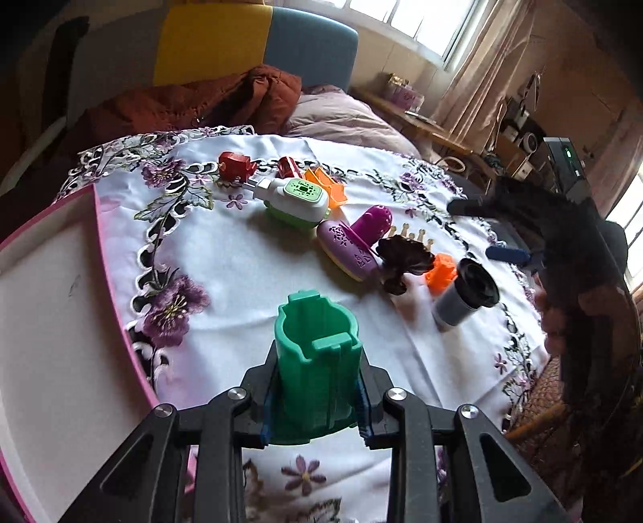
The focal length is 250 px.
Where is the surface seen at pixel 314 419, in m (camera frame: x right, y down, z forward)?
(-0.001, 0.053, 0.085)

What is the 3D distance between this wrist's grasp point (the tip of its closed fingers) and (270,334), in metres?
0.061

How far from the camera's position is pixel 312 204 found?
231 mm

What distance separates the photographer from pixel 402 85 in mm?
1010

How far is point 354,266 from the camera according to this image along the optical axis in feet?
0.743

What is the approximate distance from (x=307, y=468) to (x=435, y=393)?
132 millimetres

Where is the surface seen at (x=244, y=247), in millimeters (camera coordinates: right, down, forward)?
(-67, -31, 223)

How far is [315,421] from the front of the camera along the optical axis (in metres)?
0.086

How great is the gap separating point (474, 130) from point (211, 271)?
1.850 metres

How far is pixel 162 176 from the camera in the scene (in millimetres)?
254

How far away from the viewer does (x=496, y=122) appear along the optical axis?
3.653 ft

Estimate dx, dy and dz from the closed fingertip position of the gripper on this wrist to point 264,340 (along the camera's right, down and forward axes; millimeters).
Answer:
(-38, 9, 46)

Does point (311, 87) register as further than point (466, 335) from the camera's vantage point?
Yes

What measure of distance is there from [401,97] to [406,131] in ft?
1.416

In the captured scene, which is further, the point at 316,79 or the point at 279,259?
the point at 316,79

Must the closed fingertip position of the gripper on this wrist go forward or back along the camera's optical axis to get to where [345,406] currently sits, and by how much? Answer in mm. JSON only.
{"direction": "back", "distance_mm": 42}

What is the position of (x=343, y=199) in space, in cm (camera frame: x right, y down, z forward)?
(3.3, -10.0, 29.2)

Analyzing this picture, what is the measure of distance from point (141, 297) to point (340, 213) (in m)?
0.241

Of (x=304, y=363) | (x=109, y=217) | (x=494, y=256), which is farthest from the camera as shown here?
(x=494, y=256)

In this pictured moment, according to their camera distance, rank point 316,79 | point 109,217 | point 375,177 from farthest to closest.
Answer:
1. point 316,79
2. point 375,177
3. point 109,217

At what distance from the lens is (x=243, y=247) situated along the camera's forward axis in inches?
8.76

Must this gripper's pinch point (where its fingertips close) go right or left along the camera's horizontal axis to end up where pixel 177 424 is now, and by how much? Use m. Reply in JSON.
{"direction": "left", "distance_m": 0.043}

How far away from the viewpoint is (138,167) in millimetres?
250

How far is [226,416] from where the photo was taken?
0.062m

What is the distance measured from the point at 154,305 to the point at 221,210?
123 millimetres

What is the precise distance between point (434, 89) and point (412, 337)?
169.1 centimetres
